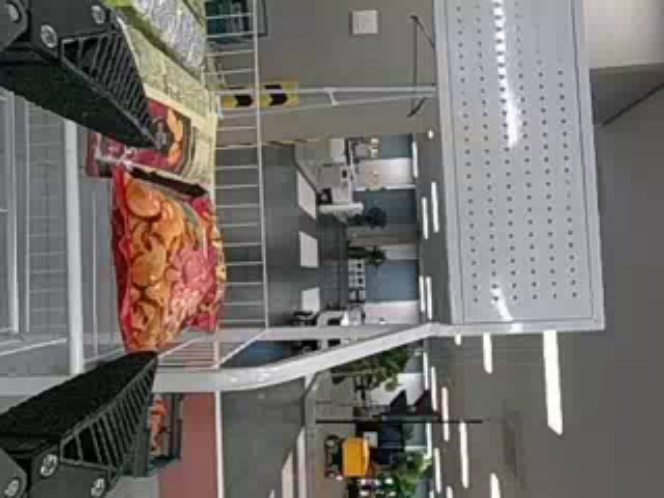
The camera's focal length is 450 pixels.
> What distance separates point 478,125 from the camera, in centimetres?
Looks like 59.1 cm.
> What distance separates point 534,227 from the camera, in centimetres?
Looks like 58.8 cm.
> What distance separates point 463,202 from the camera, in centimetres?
Looks like 59.3 cm.
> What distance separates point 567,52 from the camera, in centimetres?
Looks like 58.8 cm.
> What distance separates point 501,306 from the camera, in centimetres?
Looks like 58.8 cm.
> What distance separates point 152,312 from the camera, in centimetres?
Looks like 37.6 cm.
